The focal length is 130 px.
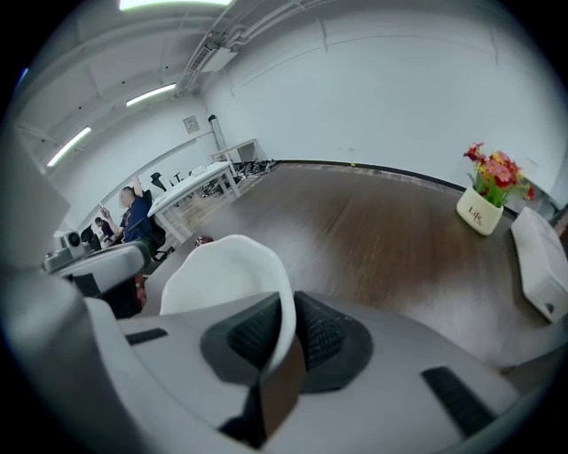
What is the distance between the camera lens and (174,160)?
3.249 metres

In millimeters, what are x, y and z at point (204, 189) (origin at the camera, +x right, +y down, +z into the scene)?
(-2200, -944, 3010)

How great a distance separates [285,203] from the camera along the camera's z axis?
38.7 centimetres

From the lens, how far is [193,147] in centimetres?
355.9

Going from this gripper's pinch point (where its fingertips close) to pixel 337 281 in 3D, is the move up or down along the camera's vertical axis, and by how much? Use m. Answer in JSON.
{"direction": "down", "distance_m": 0.035}

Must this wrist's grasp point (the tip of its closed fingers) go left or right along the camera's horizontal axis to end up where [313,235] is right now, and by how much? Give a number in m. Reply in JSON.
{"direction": "right", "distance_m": 0.055}

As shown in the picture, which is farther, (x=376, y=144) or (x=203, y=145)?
(x=203, y=145)

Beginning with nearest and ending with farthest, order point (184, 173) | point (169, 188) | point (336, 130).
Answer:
point (169, 188) < point (336, 130) < point (184, 173)

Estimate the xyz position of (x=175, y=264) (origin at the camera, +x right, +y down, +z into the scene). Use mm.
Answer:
(-320, 107, 296)

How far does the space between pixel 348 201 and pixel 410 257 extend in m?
0.198

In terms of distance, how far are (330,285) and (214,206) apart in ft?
8.783

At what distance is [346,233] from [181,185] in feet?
5.066

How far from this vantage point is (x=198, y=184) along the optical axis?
1.043 m

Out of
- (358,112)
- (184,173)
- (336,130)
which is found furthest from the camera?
(184,173)

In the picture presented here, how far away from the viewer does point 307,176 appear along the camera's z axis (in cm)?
48.9

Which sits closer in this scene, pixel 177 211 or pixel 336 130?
pixel 336 130

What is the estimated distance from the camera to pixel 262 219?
35.6 centimetres

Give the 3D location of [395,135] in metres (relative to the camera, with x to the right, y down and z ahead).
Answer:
(1.569, -1.370, 1.468)

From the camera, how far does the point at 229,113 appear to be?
294.5 centimetres

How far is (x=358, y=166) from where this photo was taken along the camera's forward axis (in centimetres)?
216.1

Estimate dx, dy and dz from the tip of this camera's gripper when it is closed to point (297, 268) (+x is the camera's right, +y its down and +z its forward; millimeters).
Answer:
(19, 22, 125)

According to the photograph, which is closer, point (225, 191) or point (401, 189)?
point (401, 189)

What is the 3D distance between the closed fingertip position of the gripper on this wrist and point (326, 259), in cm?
14.3

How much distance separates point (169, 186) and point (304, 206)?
155.0cm

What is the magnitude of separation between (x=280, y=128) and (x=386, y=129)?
2077 millimetres

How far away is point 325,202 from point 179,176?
5.191 m

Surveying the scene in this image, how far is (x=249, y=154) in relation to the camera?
3550mm
